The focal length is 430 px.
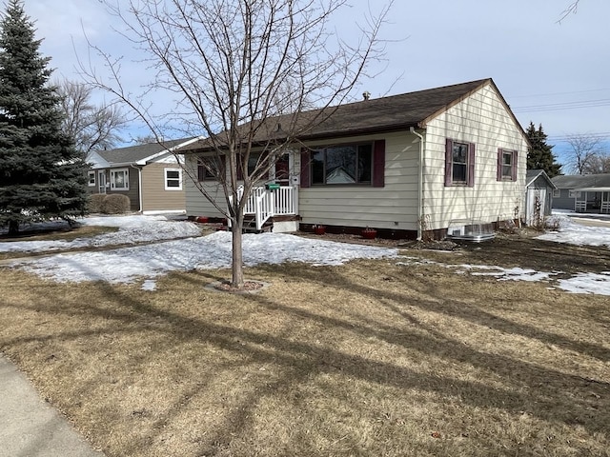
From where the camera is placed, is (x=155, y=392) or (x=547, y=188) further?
(x=547, y=188)

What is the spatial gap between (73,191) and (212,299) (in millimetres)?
10593

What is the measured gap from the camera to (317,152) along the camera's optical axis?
40.8 ft

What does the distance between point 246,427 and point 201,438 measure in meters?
0.26

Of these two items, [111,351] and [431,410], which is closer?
[431,410]

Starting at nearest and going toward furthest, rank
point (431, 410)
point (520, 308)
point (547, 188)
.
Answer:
1. point (431, 410)
2. point (520, 308)
3. point (547, 188)

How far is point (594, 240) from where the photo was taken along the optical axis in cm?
1187

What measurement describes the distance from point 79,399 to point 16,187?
39.8 ft

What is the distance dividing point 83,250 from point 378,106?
30.0 ft

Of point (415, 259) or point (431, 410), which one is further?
point (415, 259)

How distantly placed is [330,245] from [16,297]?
605 cm

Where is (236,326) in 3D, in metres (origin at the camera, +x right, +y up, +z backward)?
(-0.69, -0.99, -4.42)

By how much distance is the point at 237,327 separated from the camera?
4.39m

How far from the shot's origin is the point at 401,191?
35.2ft

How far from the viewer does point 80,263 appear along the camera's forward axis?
319 inches

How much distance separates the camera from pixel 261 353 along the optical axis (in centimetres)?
369

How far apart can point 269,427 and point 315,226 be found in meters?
10.1

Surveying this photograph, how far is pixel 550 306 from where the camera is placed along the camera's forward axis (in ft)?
16.8

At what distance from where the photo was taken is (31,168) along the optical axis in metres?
12.8

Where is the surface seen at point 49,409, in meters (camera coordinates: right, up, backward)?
(-1.67, -1.19, -2.84)

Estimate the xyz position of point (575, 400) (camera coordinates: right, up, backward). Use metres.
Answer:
(1.79, -1.14, -2.87)

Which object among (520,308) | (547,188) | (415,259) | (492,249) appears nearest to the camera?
(520,308)

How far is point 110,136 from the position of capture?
1715 inches
